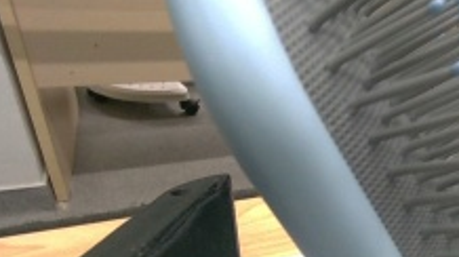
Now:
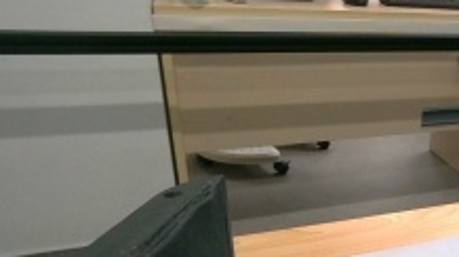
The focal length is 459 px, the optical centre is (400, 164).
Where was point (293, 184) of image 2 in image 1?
[203, 126]
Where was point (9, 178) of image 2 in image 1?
out of view
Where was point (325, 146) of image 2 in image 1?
hidden
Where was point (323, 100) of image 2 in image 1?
hidden
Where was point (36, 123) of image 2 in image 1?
out of view
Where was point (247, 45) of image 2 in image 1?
out of view
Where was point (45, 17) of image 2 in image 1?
out of view
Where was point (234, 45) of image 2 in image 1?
out of view
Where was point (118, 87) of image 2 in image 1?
out of view
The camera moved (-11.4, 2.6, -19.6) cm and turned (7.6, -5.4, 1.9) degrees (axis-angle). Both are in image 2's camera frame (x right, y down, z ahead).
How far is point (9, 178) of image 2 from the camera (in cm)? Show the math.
Same point in image 1: out of view, so can't triangulate
Depth ~ 117.1 cm
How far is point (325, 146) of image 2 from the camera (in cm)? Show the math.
Same point in image 1: hidden, so can't triangulate
Depth ~ 227.9 cm
